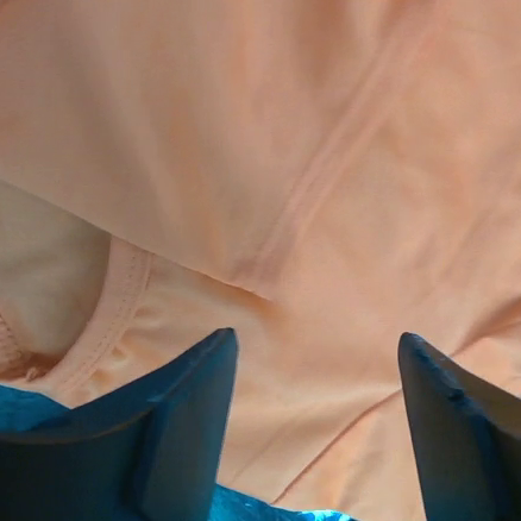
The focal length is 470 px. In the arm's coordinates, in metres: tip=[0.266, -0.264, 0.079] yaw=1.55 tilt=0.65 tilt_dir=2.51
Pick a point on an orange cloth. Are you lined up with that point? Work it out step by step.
Orange cloth: at (327, 174)
Spot straight below the gripper: (257, 276)
Gap right in the picture ≈ 0.033 m
Gap up in the picture ≈ 0.045 m
Picture right, in the arm's axes = (cos(yaw), sin(yaw)) = (cos(1.55), sin(1.55)) = (0.021, 1.000)
Picture up, in the arm's axes = (-sin(yaw), cos(yaw)) = (-1.000, 0.021)
Move = gap right * picture right + gap up * picture up = 0.033 * (0.021, 1.000) + 0.045 * (-1.000, 0.021) = (-0.044, 0.034) m
Goal = tip + move = (0.266, -0.264) + (-0.044, 0.034) = (0.222, -0.230) m
Length of the move = sqrt((-0.044)^2 + 0.034^2) = 0.056 m
Lined up (within 0.02 m)? 0.056 >= 0.02, so no
